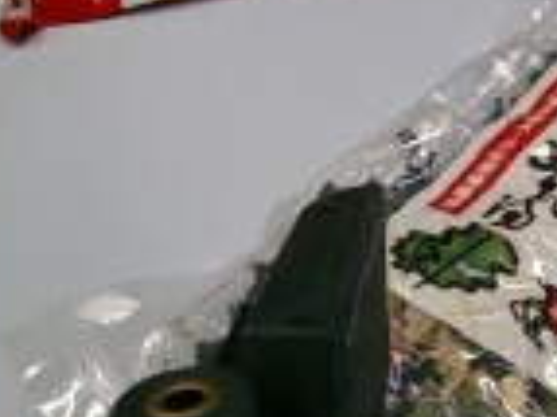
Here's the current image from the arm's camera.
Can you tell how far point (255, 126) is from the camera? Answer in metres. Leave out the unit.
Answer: 0.334
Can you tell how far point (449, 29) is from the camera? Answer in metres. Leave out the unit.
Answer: 0.348
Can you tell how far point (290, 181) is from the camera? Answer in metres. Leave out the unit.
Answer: 0.309
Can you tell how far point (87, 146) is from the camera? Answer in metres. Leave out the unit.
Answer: 0.353
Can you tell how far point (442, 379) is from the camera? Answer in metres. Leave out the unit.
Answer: 0.206
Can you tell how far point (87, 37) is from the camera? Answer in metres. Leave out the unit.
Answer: 0.409
